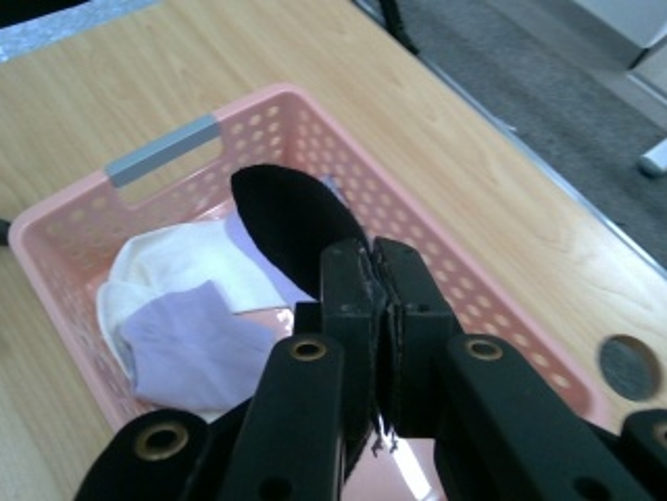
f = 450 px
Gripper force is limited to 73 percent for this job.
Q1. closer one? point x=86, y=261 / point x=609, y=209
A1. Going with point x=86, y=261.

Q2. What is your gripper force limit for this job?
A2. 73 percent

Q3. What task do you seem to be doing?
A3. Sorting or moving fabric items

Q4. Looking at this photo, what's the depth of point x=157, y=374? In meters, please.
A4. 0.278 m.

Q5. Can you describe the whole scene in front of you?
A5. My black gripper is reaching over a pink plastic basket with a grey handle, set on a light wood-grain table. White and lavender fabric items lie in the basket, and a black piece is at the tip of my gripper. Grey carpet is visible beyond the table's edge.

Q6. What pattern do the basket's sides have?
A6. Rows of small round holes

